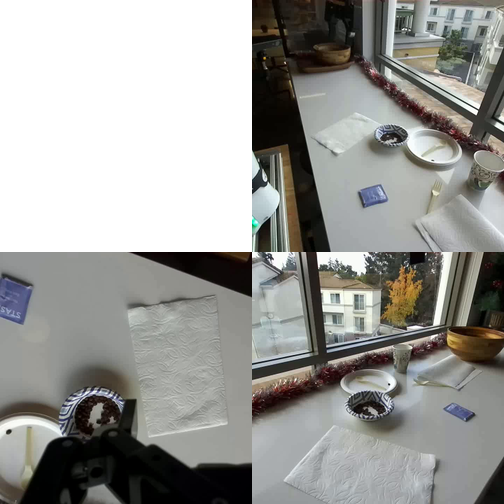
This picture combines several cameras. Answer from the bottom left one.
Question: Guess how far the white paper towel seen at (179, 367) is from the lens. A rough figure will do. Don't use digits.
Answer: fifty-five centimetres

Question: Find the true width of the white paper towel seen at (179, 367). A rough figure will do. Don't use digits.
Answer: eighteen centimetres

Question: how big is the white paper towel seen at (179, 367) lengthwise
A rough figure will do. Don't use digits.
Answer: twenty-eight centimetres

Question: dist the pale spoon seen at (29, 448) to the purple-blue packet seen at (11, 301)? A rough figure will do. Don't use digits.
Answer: thirty-one centimetres

